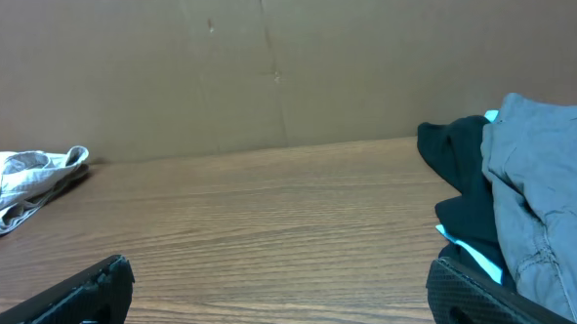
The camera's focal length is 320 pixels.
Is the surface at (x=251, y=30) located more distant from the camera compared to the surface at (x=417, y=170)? Yep.
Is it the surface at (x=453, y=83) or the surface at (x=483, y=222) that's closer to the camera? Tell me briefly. The surface at (x=483, y=222), it seems.
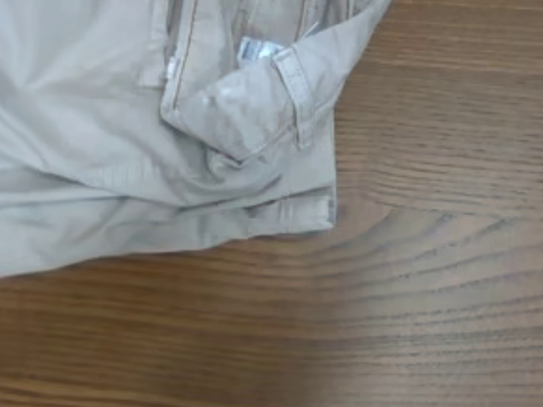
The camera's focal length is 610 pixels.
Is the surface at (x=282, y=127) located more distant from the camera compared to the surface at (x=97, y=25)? Nope.
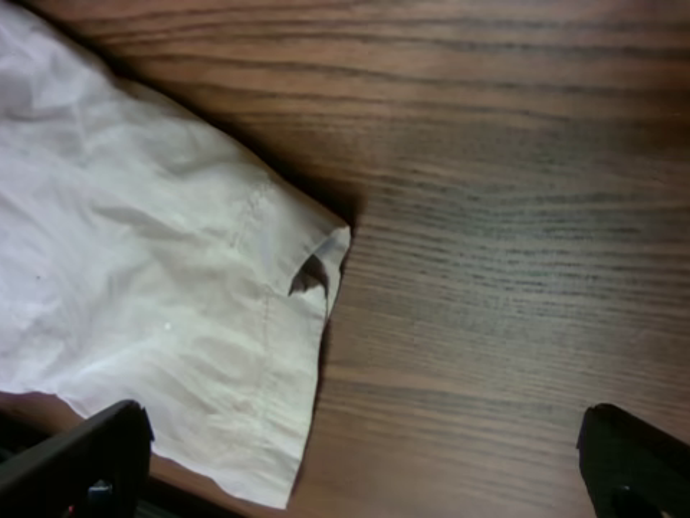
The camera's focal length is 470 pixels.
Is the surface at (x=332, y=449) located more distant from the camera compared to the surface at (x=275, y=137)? Yep.
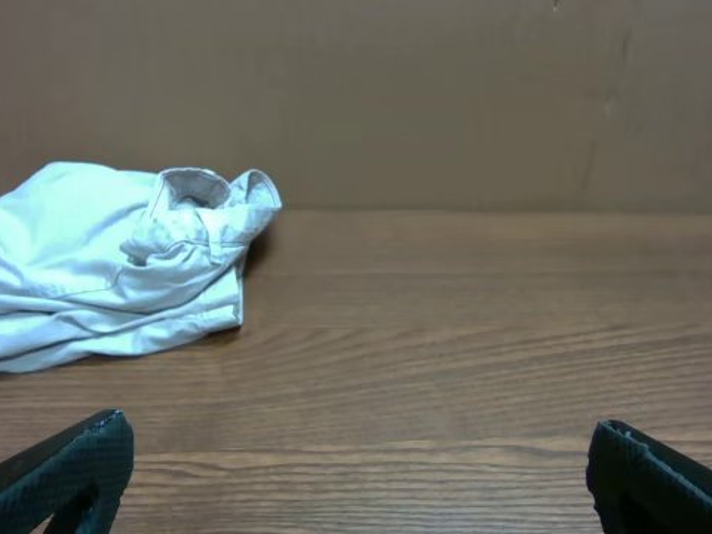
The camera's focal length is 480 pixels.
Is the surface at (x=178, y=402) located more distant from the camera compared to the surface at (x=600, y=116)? Nope.
